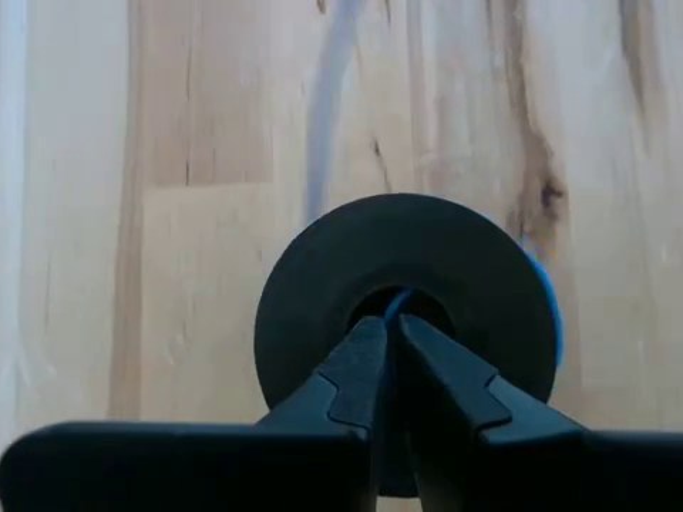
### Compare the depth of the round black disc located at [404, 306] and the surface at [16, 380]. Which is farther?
surface at [16, 380]

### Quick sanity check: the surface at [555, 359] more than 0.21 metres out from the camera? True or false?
false

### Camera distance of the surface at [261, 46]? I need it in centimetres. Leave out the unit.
13

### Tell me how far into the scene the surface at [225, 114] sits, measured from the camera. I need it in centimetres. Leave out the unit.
13

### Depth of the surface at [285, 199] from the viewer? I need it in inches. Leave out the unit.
5

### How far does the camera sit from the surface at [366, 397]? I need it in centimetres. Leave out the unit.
7

